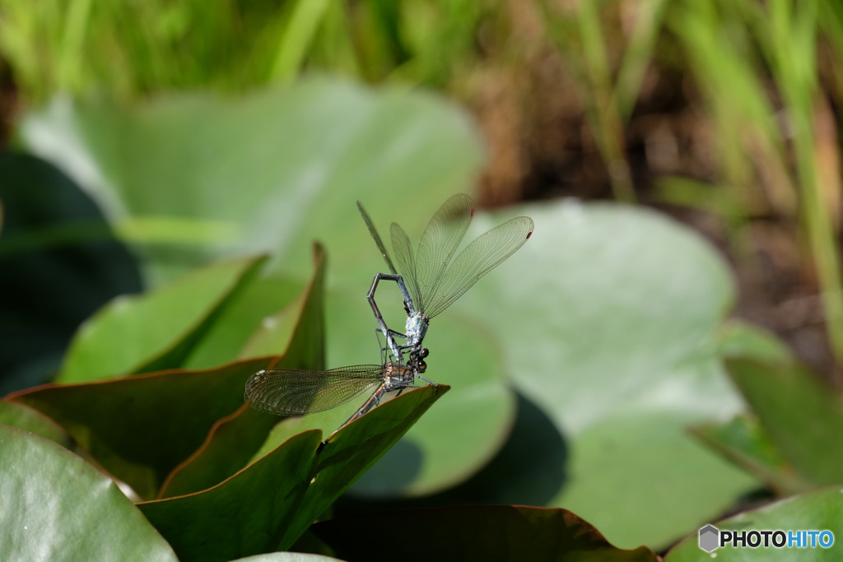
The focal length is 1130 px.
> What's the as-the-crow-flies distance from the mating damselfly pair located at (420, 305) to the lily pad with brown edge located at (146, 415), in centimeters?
5.3 centimeters
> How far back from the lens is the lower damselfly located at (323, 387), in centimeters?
16.3 centimeters
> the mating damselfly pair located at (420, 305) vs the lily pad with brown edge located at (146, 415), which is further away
The mating damselfly pair
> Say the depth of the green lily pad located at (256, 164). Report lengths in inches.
10.6 inches
